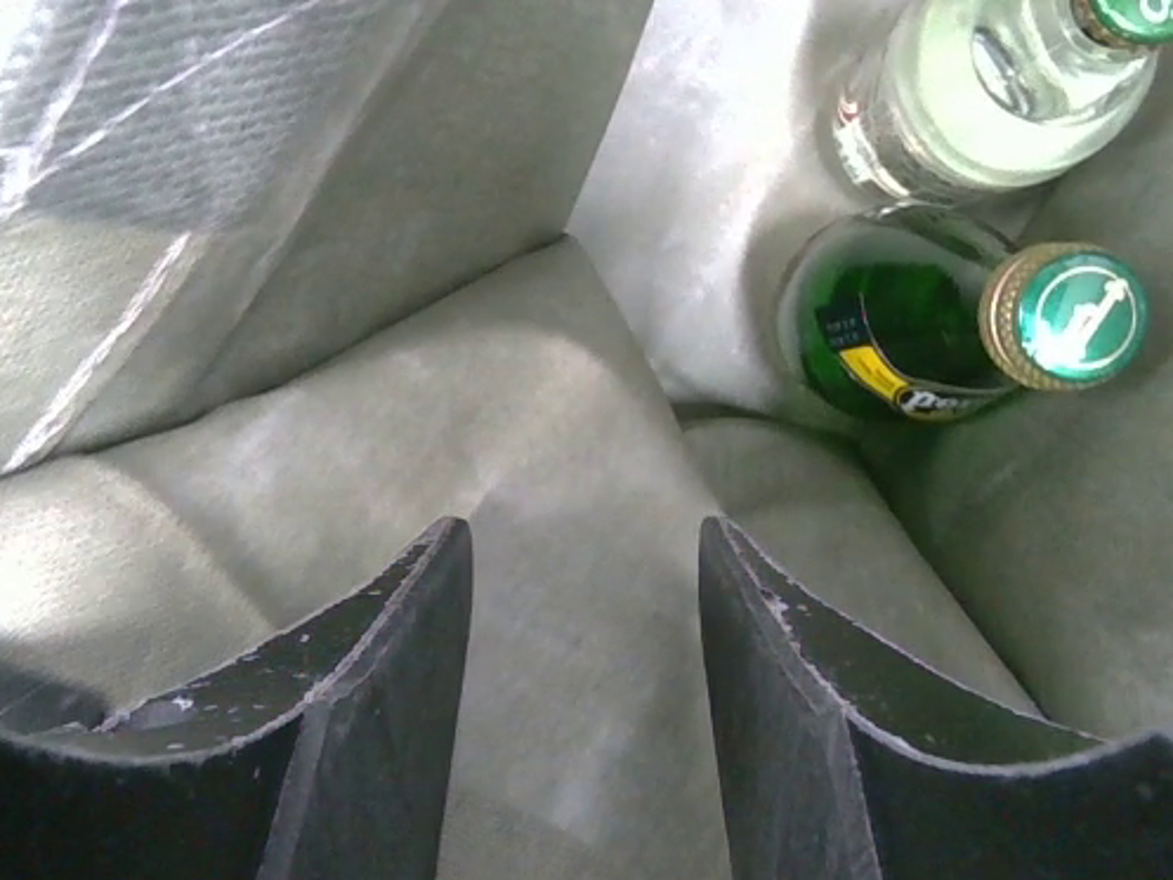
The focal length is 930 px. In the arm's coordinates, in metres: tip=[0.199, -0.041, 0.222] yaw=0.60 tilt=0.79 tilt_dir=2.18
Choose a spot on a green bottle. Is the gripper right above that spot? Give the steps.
Green bottle: pixel (914, 312)
Spot straight below the gripper: (598, 422)
Gap right in the picture: about 0.075 m
Gap up in the picture: about 0.039 m
Picture right, in the arm's axes = (cos(yaw), sin(yaw)) = (cos(0.60), sin(0.60)) = (0.825, 0.565)
Picture up, in the arm's axes = (-sin(yaw), cos(yaw)) = (-0.565, 0.825)
Move = gap right * picture right + gap up * picture up = 0.075 * (0.825, 0.565) + 0.039 * (-0.565, 0.825) = (0.040, 0.075) m
Target = tip + move = (0.199, -0.041) + (0.040, 0.075) = (0.239, 0.034) m
Distance to move = sqrt(0.040^2 + 0.075^2) = 0.085 m
Lined up (within 0.02 m)? 0.085 >= 0.02, so no
